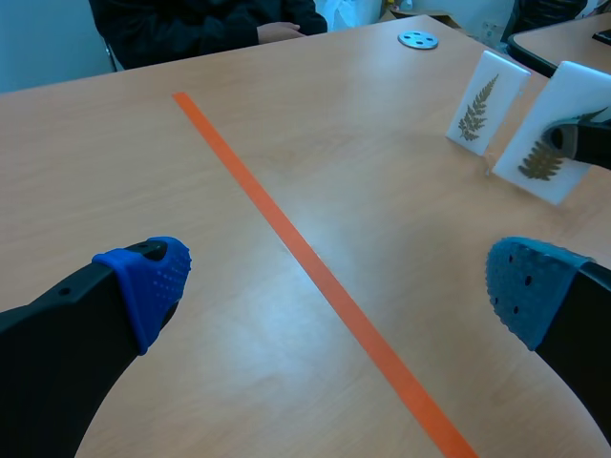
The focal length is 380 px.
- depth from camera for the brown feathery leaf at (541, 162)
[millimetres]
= 330
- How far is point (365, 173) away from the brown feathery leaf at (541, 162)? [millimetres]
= 180
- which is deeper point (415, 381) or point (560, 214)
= point (560, 214)
